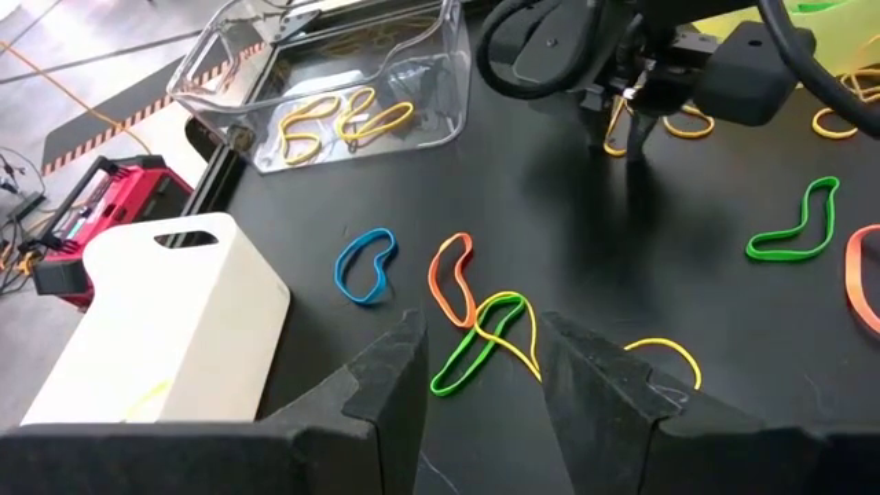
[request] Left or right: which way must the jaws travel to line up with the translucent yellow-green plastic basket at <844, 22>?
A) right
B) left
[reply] A)
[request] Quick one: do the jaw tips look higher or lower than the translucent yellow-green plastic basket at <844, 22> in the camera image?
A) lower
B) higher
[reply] A)
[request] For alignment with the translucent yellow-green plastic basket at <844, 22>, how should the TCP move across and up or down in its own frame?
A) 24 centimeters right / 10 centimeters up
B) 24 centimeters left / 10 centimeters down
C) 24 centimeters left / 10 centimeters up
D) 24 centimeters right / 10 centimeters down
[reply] A)
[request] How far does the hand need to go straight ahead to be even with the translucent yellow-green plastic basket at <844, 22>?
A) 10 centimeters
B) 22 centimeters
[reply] B)
